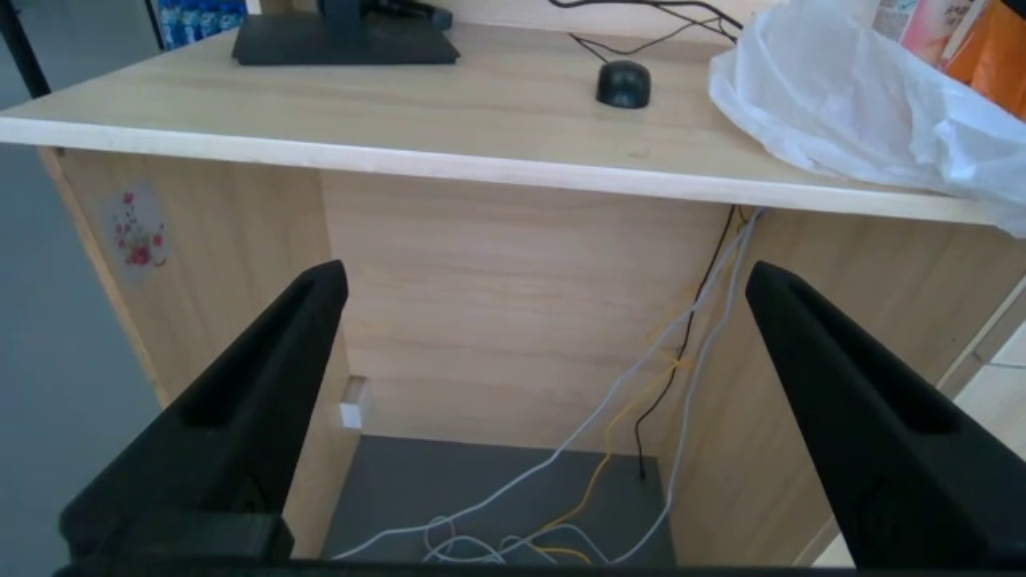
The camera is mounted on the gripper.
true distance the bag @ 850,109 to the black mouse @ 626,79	20.0 centimetres.
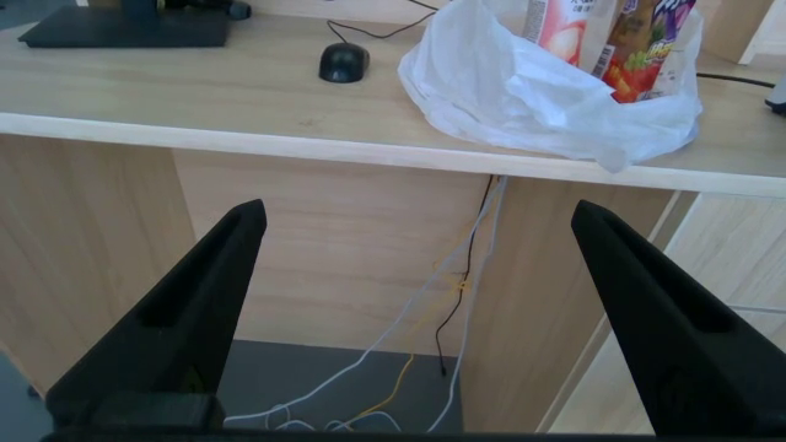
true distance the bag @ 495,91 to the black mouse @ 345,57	22.8 centimetres.
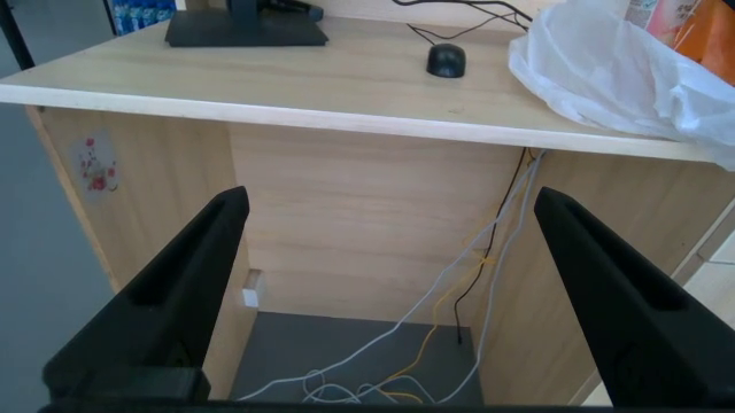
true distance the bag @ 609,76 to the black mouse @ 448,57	19.9 centimetres.
